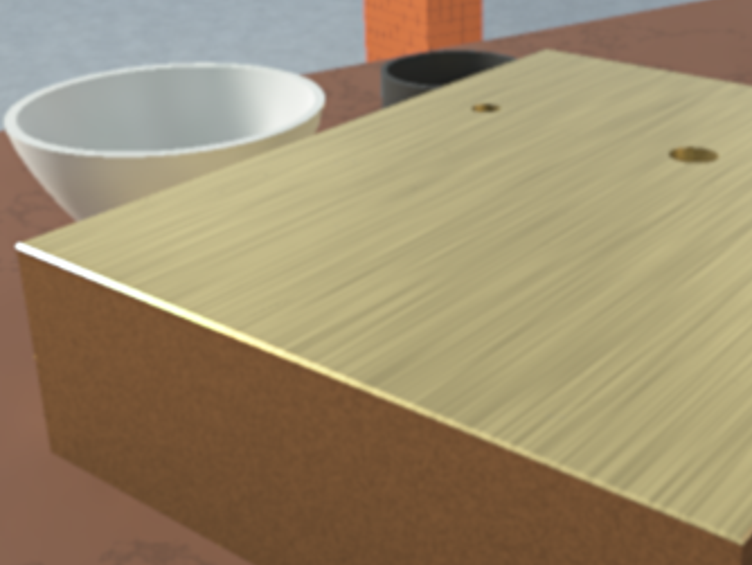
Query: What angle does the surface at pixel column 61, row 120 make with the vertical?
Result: approximately 23 degrees
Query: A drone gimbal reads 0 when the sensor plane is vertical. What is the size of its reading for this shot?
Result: approximately 26 degrees
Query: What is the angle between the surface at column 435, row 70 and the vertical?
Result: approximately 0 degrees
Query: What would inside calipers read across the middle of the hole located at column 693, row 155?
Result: approximately 1.2 cm
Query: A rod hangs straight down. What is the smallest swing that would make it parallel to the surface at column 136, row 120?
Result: approximately 27 degrees
